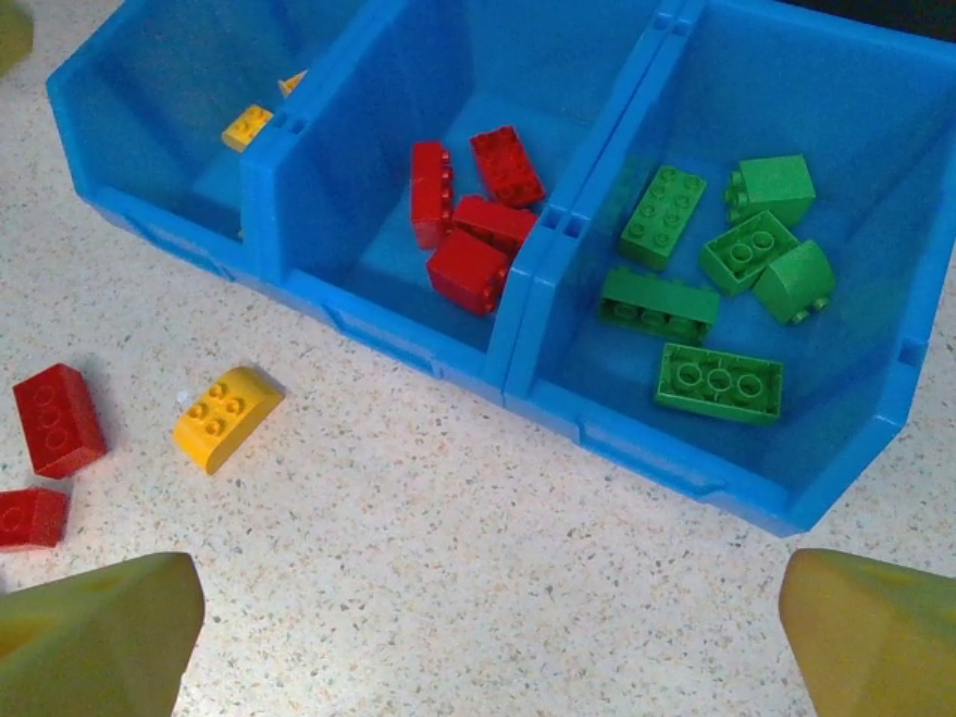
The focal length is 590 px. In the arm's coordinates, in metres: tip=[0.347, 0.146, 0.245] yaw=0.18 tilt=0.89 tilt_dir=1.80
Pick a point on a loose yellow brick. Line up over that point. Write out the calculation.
Loose yellow brick: pixel (227, 417)
Spot straight below the gripper: (519, 614)
Gap right in the image ≈ -0.165 m
Gap up in the image ≈ 0.106 m
Image right, in the arm's axes = (cos(yaw), sin(yaw)) = (cos(0.18), sin(0.18)) = (0.984, 0.179)
Image up, in the arm's axes = (-sin(yaw), cos(yaw)) = (-0.179, 0.984)
Move = gap right × image right + gap up × image up = -0.165 × (0.984, 0.179) + 0.106 × (-0.179, 0.984) = (-0.181, 0.075) m
Target = tip + move = (0.347, 0.146) + (-0.181, 0.075) = (0.166, 0.221) m
Length of the move = √((-0.181)² + 0.075²) = 0.196 m
Lined up already (within 0.02 m)? 0.196 ≥ 0.02, so no
